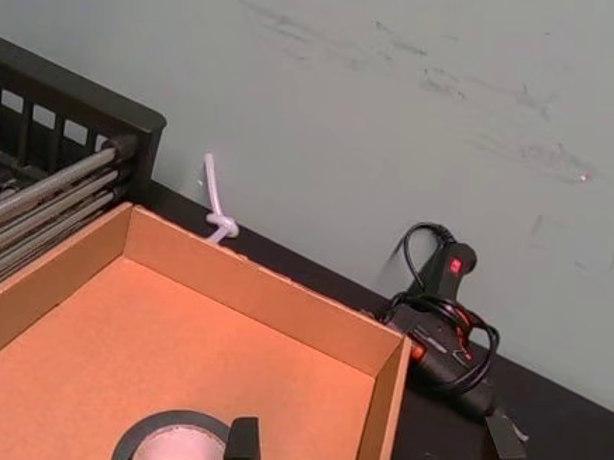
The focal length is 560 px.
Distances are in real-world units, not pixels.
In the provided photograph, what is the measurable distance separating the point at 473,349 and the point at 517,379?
0.130 feet

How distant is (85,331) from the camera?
1.020 ft

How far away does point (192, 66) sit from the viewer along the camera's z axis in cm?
43.1

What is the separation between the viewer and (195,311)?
353 mm

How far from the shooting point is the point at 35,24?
0.464 meters

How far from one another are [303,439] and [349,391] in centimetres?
5.3

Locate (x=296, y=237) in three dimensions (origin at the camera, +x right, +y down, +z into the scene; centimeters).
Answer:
(-0.8, 0.6, 45.8)

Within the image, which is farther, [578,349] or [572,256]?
[578,349]

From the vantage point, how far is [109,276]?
354mm

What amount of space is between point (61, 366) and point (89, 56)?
0.889 feet

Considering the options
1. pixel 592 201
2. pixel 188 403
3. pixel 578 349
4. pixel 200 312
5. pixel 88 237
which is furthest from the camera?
pixel 578 349

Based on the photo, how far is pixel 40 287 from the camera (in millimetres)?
294

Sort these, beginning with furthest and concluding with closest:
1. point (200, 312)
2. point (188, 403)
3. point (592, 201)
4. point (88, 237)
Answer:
1. point (592, 201)
2. point (200, 312)
3. point (88, 237)
4. point (188, 403)

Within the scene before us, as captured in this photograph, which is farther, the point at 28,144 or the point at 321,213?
the point at 321,213

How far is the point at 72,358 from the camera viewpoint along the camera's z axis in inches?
11.54

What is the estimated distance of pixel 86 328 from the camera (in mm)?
313

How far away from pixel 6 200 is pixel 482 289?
0.326 meters

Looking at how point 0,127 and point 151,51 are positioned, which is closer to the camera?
point 0,127

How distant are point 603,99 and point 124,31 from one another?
0.347 meters

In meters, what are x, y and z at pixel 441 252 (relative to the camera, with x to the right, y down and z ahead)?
(0.099, 0.017, 0.402)

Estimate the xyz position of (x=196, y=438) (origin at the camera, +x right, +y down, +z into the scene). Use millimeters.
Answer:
(-50, 94, 249)

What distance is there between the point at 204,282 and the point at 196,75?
165 millimetres

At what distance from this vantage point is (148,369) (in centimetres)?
30.3
